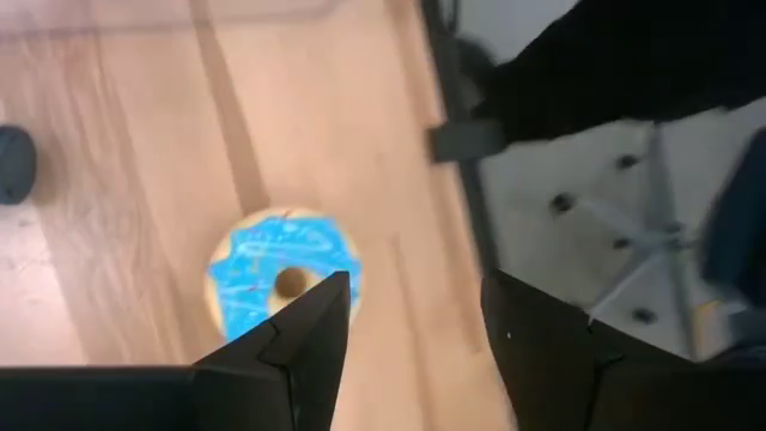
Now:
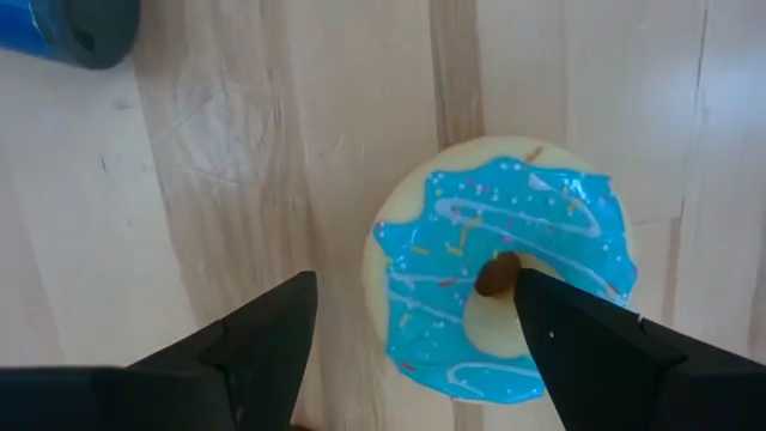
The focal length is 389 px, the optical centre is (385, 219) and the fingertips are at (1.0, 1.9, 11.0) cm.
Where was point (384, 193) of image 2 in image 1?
[212, 248]
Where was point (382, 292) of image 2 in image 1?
[216, 302]
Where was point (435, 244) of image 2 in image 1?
[242, 269]
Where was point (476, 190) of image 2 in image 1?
[258, 236]
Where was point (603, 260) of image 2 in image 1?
[338, 262]
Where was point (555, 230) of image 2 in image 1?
[304, 250]
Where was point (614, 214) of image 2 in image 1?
[335, 237]
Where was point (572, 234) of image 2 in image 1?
[313, 250]
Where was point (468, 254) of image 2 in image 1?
[262, 271]
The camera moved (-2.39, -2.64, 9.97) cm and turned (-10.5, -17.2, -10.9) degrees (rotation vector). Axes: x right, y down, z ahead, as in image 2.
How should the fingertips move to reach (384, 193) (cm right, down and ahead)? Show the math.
Match in image 1: (212, 248)
Lens distortion: small
Corrected for the turn = (212, 248) rotated by (10.5, 17.2, 10.9) degrees = (342, 157)
Disparity in x = 342 - 384 = -42 px
Pixels from centre = 342 - 385 = -43 px
Depth = (focal length * move right - pixels from centre * move ahead) / disparity = (389 * (-2.39) - (-43) * 9.97) / (-42) = (-929.71 - (-428.71)) / (-42) = -501 / (-42) = 11.9 cm
Right of the camera = (x - centre x) * depth / focal length = (384 - 385) * 11.9 / 389 = 0.0 cm
Down from the camera = (y - centre y) * depth / focal length = (193 - 219) * 11.9 / 389 = -0.8 cm
Offset = (right, down, depth) - fingertips = (0.0, -0.8, 11.9) - (1.0, 1.9, 11.0) = (-1.0, -2.7, 0.9) cm
Is that point where the fingertips would close? no
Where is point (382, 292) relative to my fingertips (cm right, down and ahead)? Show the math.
Match in image 1: (216, 302)
Lens distortion: small
Corrected for the turn = (216, 302) rotated by (10.5, 17.2, 10.9) degrees = (339, 206)
Disparity in y = 206 - 292 = -86 px
Pixels from centre = 206 - 219 = -13 px
Depth = (focal length * move down - pixels from centre * move ahead) / disparity = (389 * (-2.64) - (-13) * 9.97) / (-86) = (-1026.96 - (-129.61)) / (-86) = -897.35 / (-86) = 10.4 cm
Right of the camera = (x - centre x) * depth / focal length = (382 - 385) * 10.4 / 389 = -0.1 cm
Down from the camera = (y - centre y) * depth / focal length = (292 - 219) * 10.4 / 389 = 2.0 cm
Offset = (right, down, depth) - fingertips = (-0.1, 2.0, 10.4) - (1.0, 1.9, 11.0) = (-1.1, 0.1, -0.6) cm
Is that point where the fingertips would close? yes
